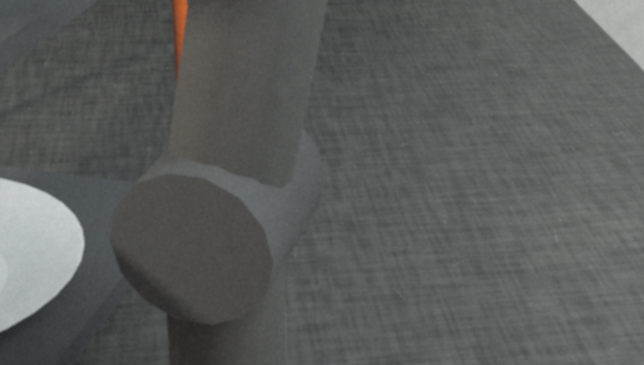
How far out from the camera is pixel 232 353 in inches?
23.89

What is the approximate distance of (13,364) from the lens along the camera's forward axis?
0.732 m

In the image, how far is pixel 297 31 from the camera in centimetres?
52.8

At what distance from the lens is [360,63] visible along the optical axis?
47.70 inches

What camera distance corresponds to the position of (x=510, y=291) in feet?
2.732

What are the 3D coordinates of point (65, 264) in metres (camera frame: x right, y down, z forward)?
(-0.169, 0.054, 0.795)

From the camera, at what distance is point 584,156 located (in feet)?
3.363

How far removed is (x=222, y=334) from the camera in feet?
1.970

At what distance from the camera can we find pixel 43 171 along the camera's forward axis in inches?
37.75

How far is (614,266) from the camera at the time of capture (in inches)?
33.96
